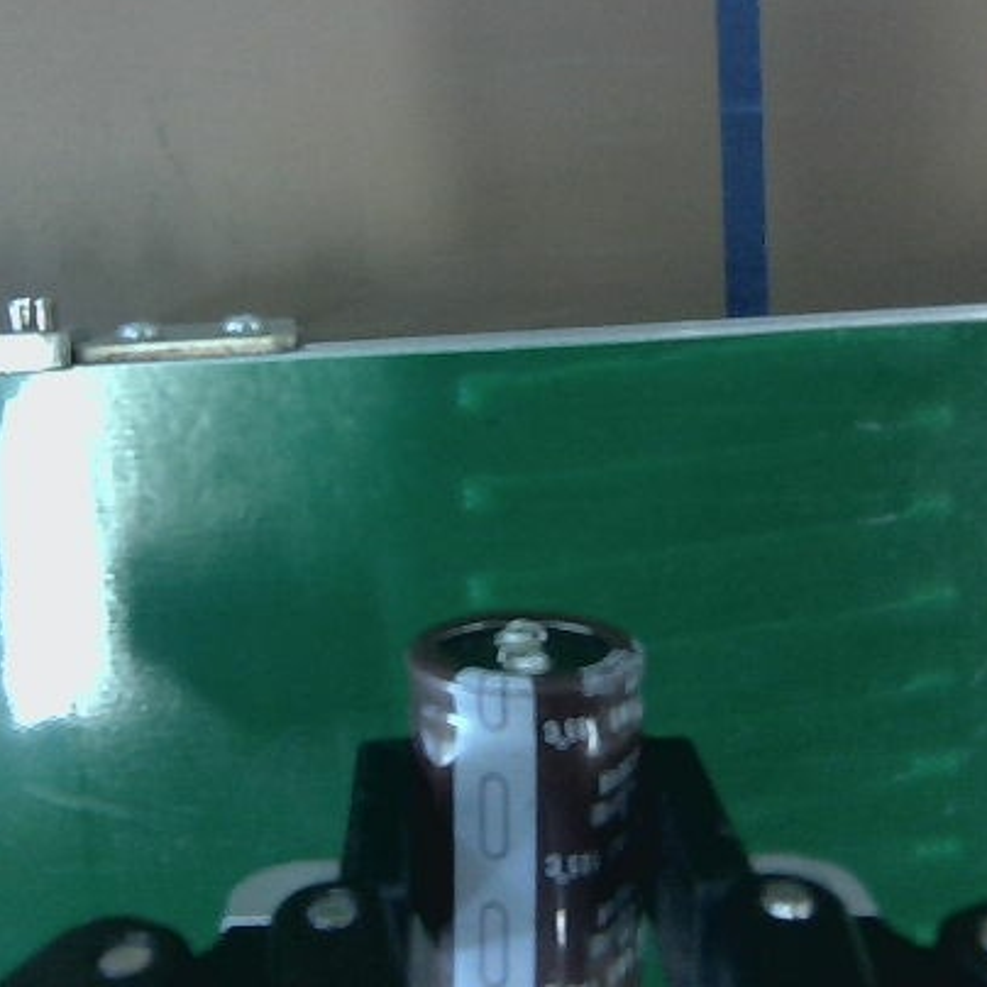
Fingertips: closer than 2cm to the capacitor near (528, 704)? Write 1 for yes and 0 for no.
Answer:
0
